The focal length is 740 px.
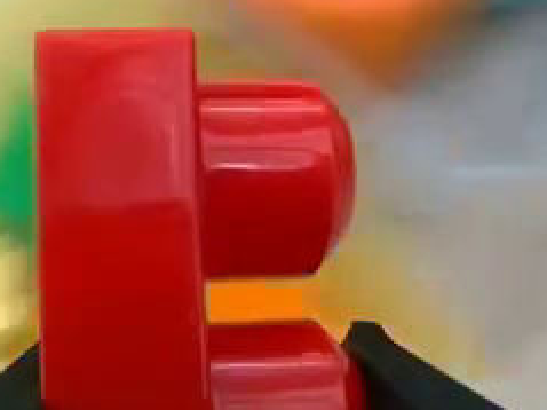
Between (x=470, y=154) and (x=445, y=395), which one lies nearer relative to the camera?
(x=445, y=395)

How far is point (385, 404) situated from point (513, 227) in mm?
217

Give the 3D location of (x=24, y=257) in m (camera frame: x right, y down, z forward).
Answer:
(-0.085, 0.018, 0.241)

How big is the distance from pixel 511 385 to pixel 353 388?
20.1 cm

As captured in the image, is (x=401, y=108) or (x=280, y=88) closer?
(x=280, y=88)

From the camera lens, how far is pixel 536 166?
296mm

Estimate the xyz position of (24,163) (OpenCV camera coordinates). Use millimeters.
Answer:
(-86, -15, 247)

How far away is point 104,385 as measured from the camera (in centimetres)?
7.5

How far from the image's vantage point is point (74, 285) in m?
0.076

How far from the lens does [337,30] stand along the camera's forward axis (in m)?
0.215

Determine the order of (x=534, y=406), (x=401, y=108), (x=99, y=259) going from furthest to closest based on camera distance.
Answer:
(x=401, y=108) > (x=534, y=406) > (x=99, y=259)

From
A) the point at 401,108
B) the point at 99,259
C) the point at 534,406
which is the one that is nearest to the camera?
the point at 99,259

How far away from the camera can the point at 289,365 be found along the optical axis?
0.088 metres

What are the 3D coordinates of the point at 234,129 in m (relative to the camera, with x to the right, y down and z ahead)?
(-0.005, -0.009, 0.086)

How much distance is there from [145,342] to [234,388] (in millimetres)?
13

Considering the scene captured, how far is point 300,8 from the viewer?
8.40 inches

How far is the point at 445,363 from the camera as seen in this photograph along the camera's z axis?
275 millimetres

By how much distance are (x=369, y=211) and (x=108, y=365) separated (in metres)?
0.218

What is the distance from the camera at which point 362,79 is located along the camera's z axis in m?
0.226

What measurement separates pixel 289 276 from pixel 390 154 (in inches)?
8.11

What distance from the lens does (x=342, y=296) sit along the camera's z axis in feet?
0.912

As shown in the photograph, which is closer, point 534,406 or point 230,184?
point 230,184
